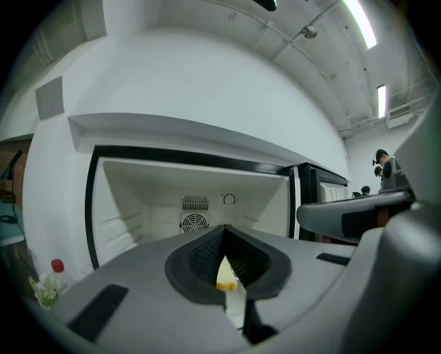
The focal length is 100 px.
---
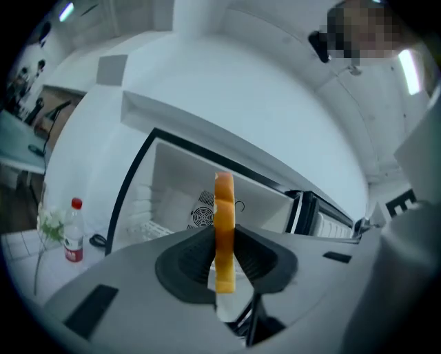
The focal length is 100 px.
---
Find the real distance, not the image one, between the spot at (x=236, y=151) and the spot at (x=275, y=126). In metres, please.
0.291 m.
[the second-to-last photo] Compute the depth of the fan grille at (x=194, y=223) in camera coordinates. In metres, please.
0.319 m.
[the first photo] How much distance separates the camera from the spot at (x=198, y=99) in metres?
0.426 m.
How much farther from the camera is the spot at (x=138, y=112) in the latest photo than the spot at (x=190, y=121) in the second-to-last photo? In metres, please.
0.123 m.
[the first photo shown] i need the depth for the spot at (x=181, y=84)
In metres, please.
0.408 m.
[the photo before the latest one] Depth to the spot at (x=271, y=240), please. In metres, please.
0.068 m.
